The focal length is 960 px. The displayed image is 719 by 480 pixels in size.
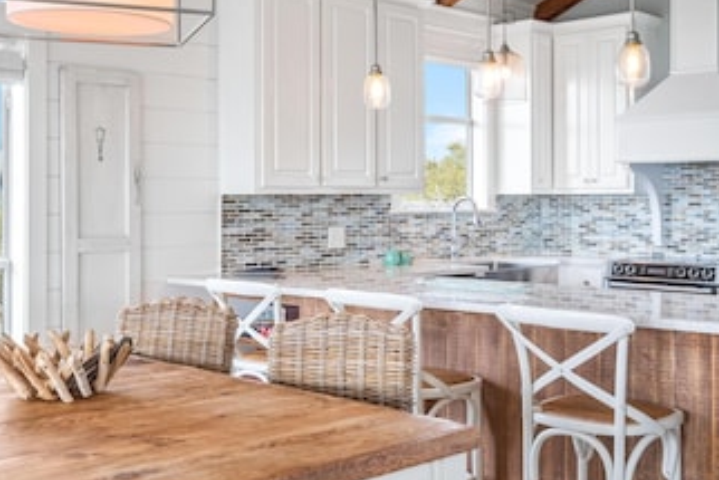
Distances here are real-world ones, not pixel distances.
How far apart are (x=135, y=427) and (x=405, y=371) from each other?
68cm

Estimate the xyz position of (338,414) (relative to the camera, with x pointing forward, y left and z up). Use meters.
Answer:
(2.09, 0.05, -0.38)

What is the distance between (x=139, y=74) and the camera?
461 cm

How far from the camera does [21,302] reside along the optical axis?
4266mm

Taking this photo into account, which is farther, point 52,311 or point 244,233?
point 244,233

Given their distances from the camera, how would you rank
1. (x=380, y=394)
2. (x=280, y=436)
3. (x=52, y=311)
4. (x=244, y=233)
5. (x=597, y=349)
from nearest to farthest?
(x=280, y=436), (x=380, y=394), (x=597, y=349), (x=52, y=311), (x=244, y=233)

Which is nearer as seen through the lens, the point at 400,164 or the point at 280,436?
the point at 280,436

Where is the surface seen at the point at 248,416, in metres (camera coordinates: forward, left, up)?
(2.08, 0.24, -0.38)

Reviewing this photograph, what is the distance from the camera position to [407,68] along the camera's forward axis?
5.51m

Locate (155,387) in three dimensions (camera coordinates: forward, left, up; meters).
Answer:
(2.45, 0.52, -0.38)

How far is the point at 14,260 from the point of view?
4.28 metres

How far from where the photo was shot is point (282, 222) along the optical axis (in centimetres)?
533

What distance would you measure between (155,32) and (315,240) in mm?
3388

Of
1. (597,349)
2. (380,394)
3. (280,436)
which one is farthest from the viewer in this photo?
(597,349)

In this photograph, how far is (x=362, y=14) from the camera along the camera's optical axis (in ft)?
17.1

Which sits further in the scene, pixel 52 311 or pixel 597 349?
pixel 52 311

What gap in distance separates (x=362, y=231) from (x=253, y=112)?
4.30 feet

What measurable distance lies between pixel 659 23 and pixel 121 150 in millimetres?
3788

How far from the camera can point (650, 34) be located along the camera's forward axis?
253 inches

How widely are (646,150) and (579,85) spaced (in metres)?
1.24

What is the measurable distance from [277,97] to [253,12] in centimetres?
43

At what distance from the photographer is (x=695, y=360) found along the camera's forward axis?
3092mm

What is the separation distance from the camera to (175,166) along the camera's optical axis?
4786 mm
